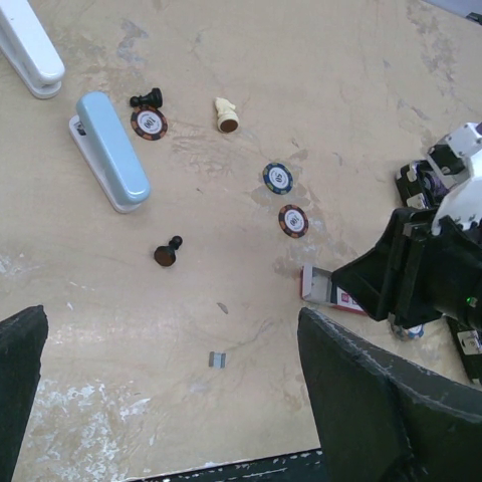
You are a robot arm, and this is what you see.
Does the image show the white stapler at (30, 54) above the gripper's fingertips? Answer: yes
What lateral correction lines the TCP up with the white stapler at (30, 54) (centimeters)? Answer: left: 13 cm
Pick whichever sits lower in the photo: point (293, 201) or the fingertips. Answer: the fingertips
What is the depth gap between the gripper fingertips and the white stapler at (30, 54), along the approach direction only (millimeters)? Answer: 292 mm
